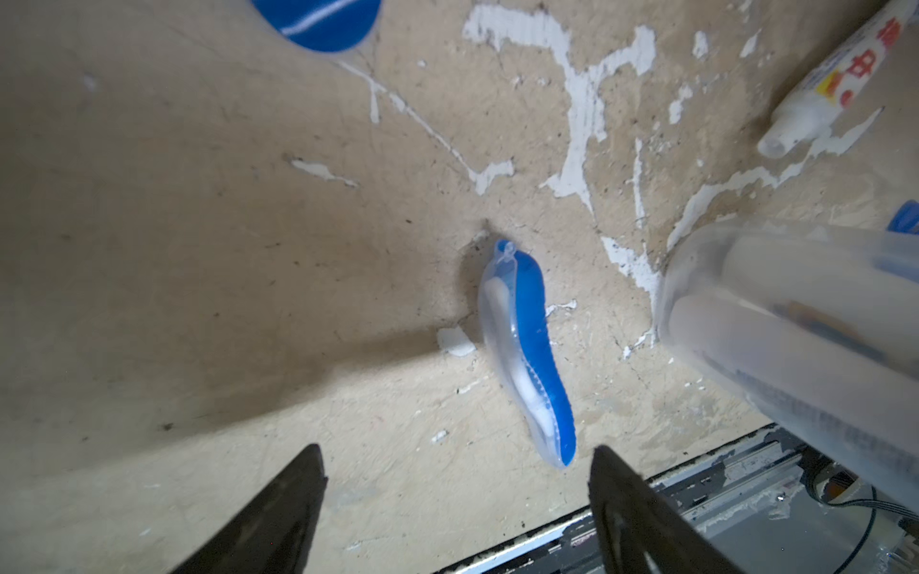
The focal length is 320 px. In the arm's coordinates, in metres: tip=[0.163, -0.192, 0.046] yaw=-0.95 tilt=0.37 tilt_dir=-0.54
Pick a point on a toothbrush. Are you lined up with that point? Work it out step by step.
Toothbrush: at (528, 358)
Where the gripper would land: (425, 388)
Error right in the picture ~ 0.035 m
Error up in the picture ~ 0.016 m
Picture right, in the arm's axes = (cos(yaw), sin(yaw)) = (cos(-0.95), sin(-0.95)) = (0.582, -0.813)
Picture up, in the arm's axes = (-sin(yaw), cos(yaw)) = (0.813, 0.582)
Move = error right * picture right + error up * picture up = 0.035 * (0.582, -0.813) + 0.016 * (0.813, 0.582) = (0.033, -0.019) m
Target = tip + move = (0.163, -0.192) + (0.033, -0.019) = (0.196, -0.211) m
Length of the move = sqrt(0.033**2 + (-0.019)**2) = 0.038 m
Lined up (within 0.02 m)? 0.038 >= 0.02, so no
